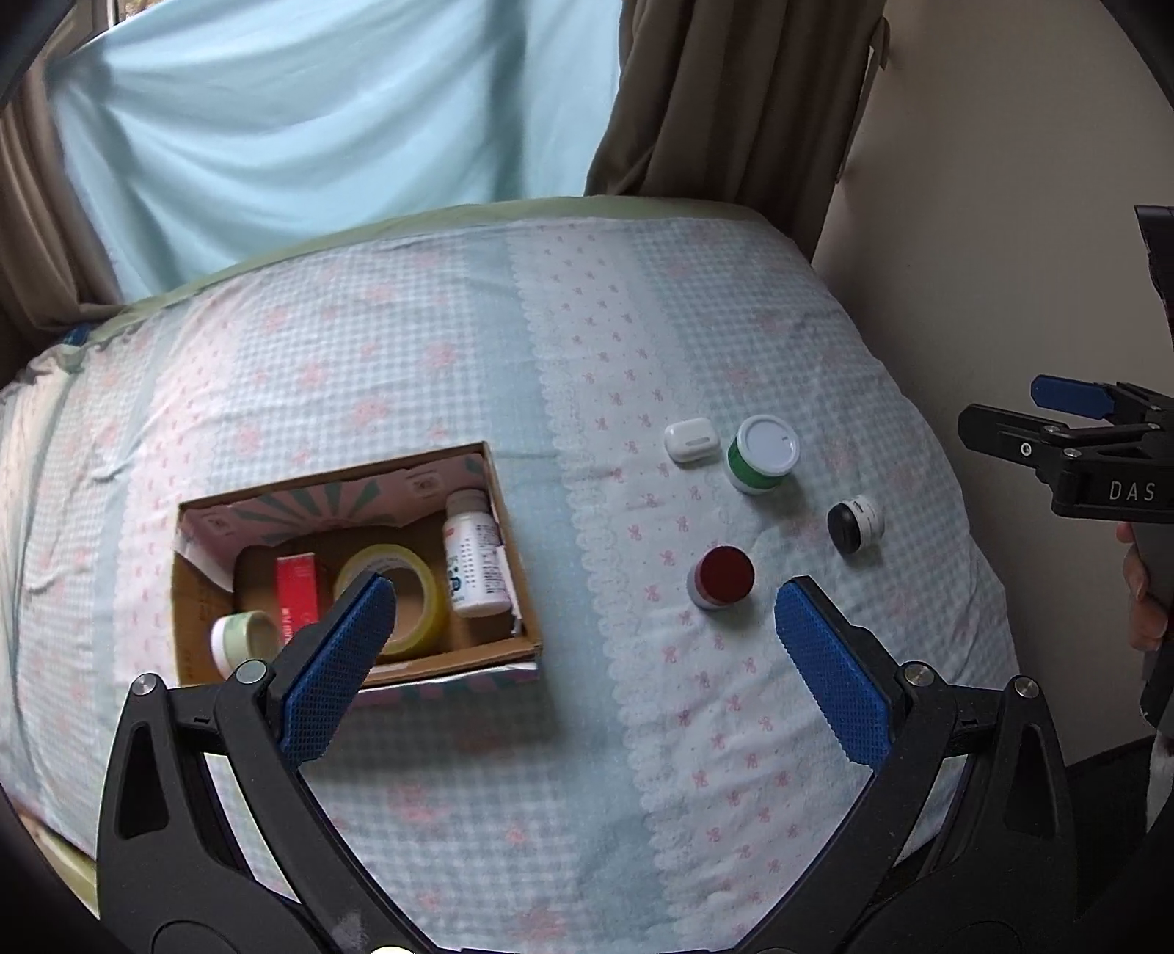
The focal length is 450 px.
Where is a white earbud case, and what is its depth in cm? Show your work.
Location: (690, 438)
Edge pixels: (664, 447), (718, 434)
Size in the image = √((718 - 664)² + (447 - 434)²) = 56 px
True size ≈ 6.0 cm
Depth = focal length × true size / size in the image = 450 × 6.0 / 56 = 48.2 cm
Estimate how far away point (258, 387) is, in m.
0.471
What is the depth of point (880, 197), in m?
0.628
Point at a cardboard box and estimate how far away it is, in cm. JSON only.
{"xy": [529, 641], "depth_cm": 29.0}
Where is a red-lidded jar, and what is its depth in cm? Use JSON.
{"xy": [723, 577], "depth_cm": 37.1}
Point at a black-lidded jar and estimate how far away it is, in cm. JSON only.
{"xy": [855, 523], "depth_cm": 39.1}
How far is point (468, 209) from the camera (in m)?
0.677
